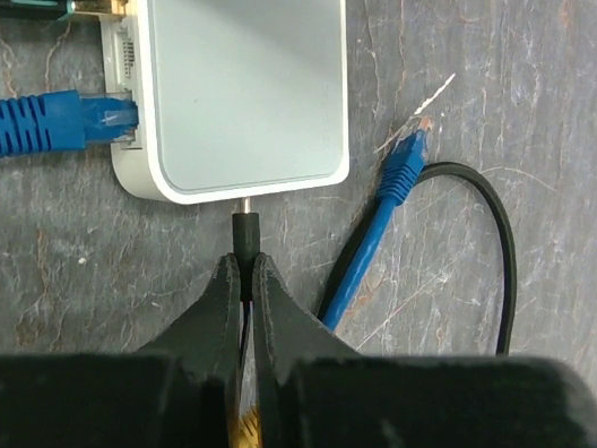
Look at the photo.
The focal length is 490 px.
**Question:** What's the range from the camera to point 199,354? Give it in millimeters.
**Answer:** 75 millimeters

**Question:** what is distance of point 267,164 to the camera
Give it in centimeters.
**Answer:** 13.5 centimeters

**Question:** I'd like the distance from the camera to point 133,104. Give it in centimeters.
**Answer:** 11.2 centimeters

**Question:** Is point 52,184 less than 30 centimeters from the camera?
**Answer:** yes

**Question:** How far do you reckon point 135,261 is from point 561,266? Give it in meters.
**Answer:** 0.337 meters

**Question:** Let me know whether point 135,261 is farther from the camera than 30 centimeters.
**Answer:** no

